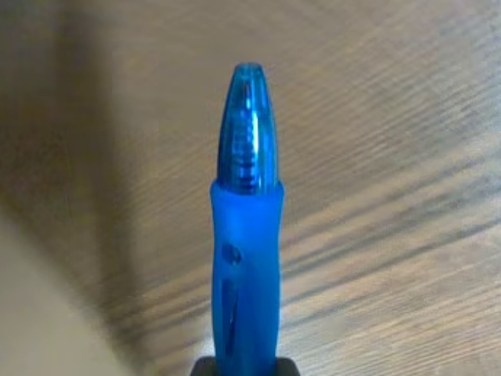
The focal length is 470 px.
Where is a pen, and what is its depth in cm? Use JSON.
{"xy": [246, 190], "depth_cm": 7.4}
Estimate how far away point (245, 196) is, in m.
0.07
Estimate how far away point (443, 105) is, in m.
0.13
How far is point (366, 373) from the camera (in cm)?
17.5
